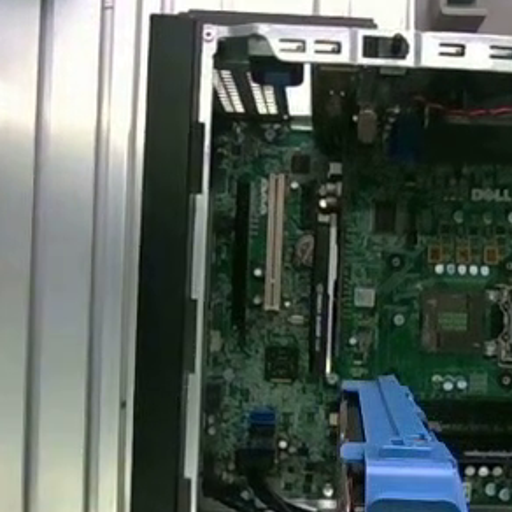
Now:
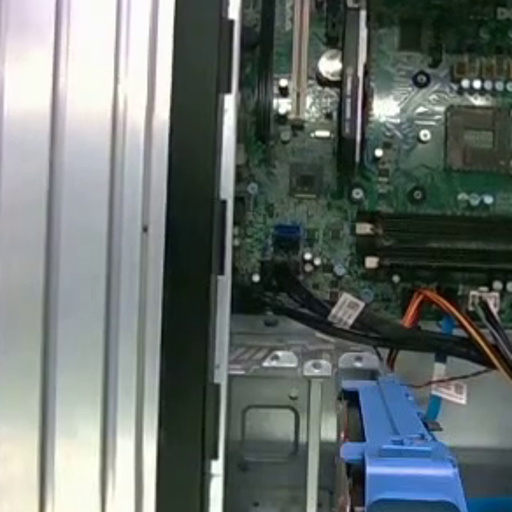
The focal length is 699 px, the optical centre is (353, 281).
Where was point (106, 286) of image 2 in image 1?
[84, 463]
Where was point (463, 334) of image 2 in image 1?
out of view
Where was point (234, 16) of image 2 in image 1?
[197, 295]
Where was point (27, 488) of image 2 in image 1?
out of view
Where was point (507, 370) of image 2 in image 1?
out of view
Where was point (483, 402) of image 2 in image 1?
out of view
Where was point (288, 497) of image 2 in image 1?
out of view
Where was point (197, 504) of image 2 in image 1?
out of view
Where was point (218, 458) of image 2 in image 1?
out of view
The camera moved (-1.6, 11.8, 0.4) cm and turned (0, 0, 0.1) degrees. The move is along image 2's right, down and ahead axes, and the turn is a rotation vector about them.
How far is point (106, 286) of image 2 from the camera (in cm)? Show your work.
In image 1: (84, 463)
Lens distortion: small
Without the rotation = (84, 463) rotated by (0, 0, -0.1) degrees = (84, 463)
Parallax in y = 463 - 286 = 177 px
Pixels from centre = 463 - 281 = 182 px
Depth = (focal length · move down - pixels from centre · move ahead) / parallax = (699 · 11.8 - 182 · 0.4) / 177 = (8248.2 - 72.8) / 177 = 8175.4 / 177 = 46.2 cm
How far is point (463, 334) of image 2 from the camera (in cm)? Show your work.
In image 1: out of view, so can't triangulate
Estimated depth ≈ 41.3 cm
